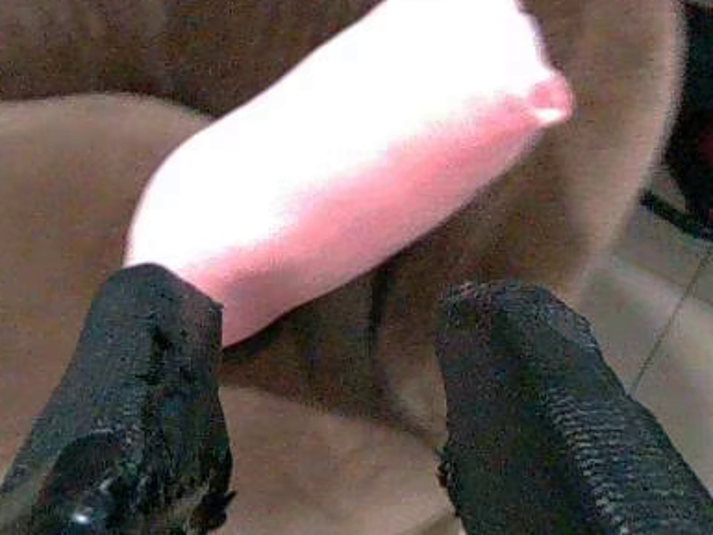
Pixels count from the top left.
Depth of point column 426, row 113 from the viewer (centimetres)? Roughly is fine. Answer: 48
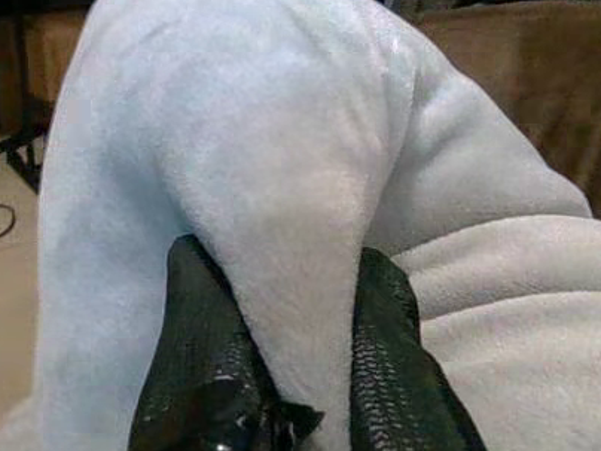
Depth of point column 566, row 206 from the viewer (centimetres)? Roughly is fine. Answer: 14
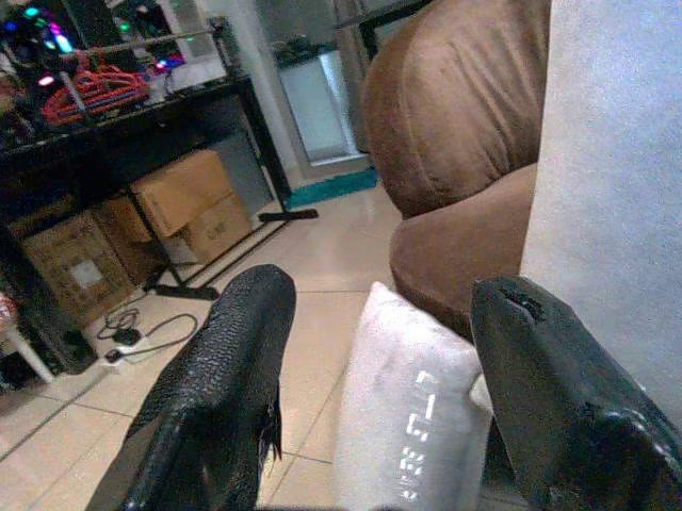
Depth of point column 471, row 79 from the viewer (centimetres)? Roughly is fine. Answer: 74
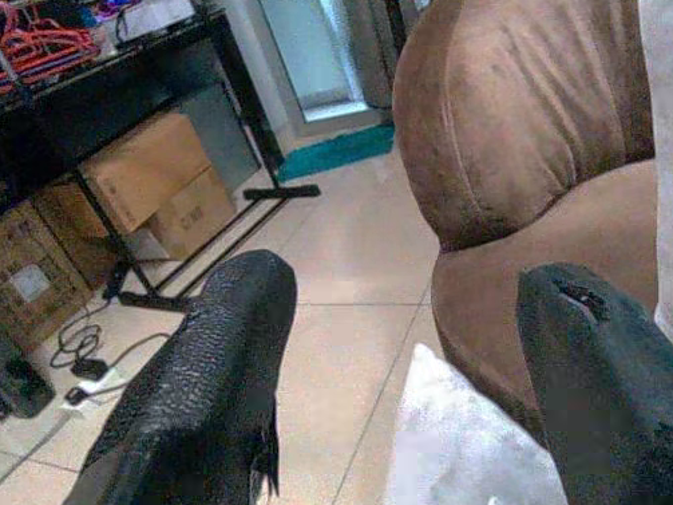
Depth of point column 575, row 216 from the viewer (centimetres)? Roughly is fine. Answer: 69
